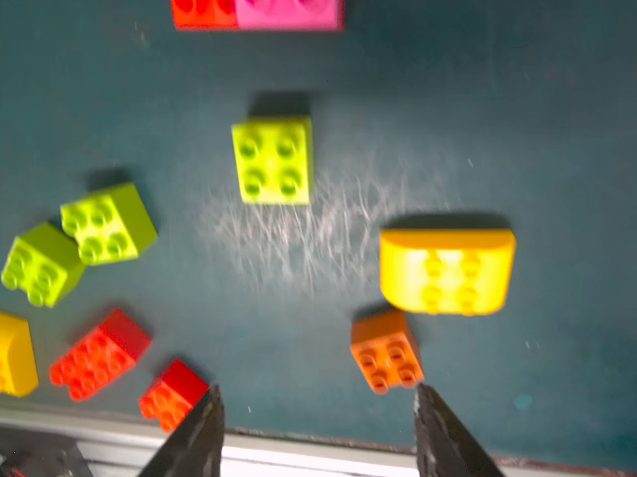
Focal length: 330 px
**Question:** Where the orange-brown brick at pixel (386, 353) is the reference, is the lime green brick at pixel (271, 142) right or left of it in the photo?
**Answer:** left

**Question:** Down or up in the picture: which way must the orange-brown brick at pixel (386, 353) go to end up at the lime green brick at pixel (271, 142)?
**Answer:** up

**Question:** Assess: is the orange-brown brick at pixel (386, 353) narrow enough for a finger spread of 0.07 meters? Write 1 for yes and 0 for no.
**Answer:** 1

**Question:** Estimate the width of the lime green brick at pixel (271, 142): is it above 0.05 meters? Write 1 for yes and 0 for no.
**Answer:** 0

